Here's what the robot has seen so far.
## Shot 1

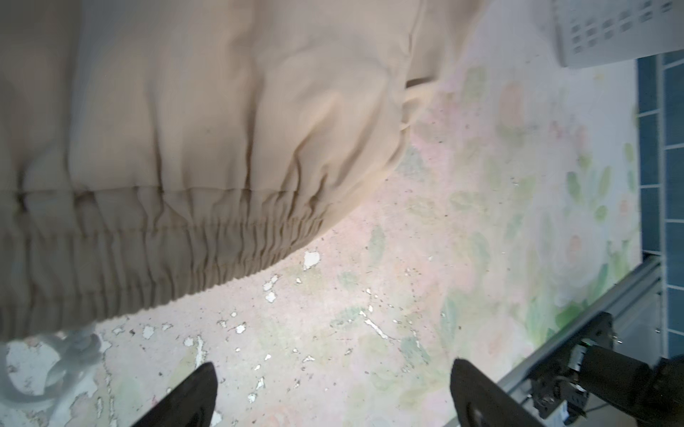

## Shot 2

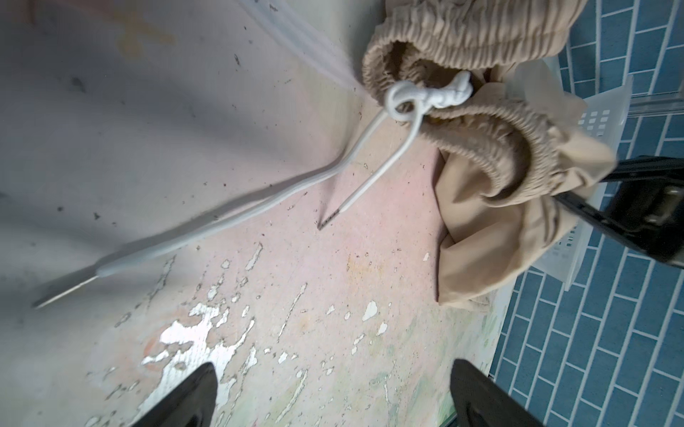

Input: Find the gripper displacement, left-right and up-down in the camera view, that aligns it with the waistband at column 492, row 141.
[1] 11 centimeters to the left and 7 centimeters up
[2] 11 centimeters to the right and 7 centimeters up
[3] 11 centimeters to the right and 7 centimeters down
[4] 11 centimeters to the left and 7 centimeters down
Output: 2
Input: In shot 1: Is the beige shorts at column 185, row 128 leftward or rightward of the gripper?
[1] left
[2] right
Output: 1
